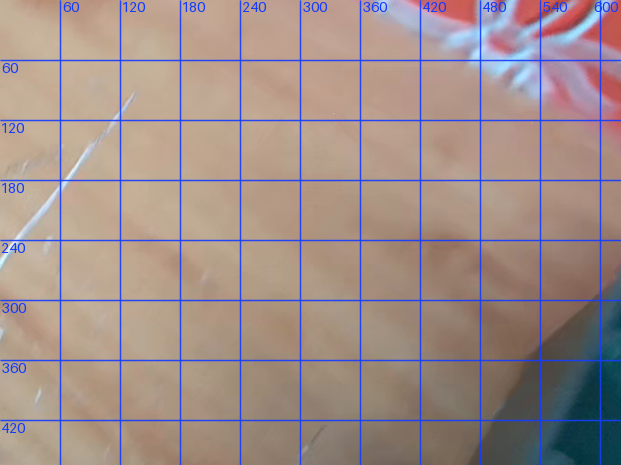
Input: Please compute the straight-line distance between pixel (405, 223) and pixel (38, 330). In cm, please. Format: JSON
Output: {"estimate_cm": 21}
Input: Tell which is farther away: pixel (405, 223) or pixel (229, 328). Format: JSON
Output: {"estimate": "pixel (405, 223)"}
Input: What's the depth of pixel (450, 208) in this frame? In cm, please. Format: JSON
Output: {"estimate_cm": 41}
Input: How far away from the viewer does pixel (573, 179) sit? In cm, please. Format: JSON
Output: {"estimate_cm": 46}
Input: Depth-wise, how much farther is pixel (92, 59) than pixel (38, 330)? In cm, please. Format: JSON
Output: {"estimate_cm": 10}
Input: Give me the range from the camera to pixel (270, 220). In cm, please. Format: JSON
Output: {"estimate_cm": 36}
